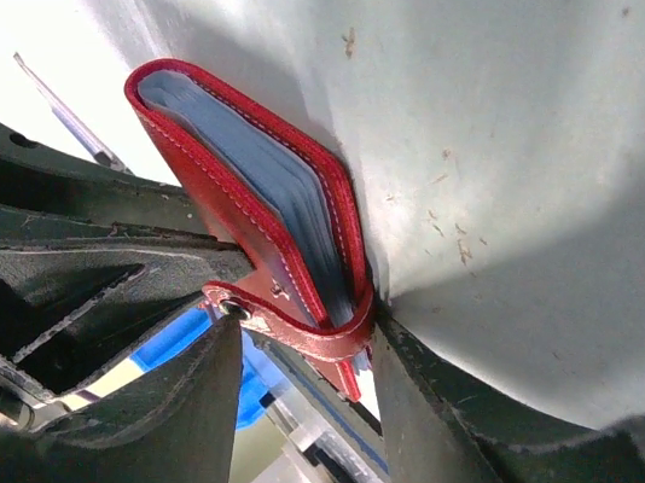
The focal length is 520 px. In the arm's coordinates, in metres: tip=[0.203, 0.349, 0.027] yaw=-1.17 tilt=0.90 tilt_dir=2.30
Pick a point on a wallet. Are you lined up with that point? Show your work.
Wallet: pixel (265, 181)
Spot straight below the gripper: (346, 291)
Offset right in the picture ≈ -0.015 m
Offset up in the picture ≈ 0.053 m
Picture right, in the arm's axes = (cos(yaw), sin(yaw)) = (cos(-1.17), sin(-1.17)) = (0.390, -0.921)
Picture up, in the arm's axes = (-sin(yaw), cos(yaw)) = (0.921, 0.390)
Move = offset right × picture right + offset up × picture up = -0.015 × (0.390, -0.921) + 0.053 × (0.921, 0.390) = (0.043, 0.034) m
Target = tip + move = (0.203, 0.349) + (0.043, 0.034) = (0.246, 0.383) m
Length of the move = √(0.043² + 0.034²) = 0.055 m
Lined up (within 0.02 m)? 0.055 ≥ 0.02, so no
